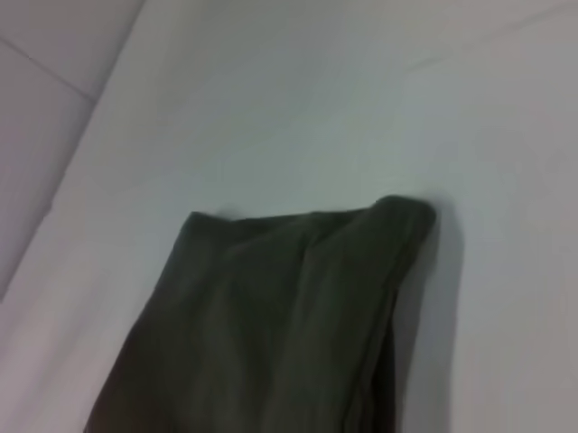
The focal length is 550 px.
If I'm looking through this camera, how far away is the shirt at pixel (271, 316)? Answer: approx. 356 mm
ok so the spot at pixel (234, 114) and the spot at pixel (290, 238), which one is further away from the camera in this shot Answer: the spot at pixel (234, 114)
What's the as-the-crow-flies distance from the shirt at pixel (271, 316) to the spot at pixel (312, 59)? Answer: approx. 284 mm
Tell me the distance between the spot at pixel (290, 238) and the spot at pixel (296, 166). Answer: approx. 92 mm
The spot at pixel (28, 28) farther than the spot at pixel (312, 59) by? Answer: approx. 405 mm
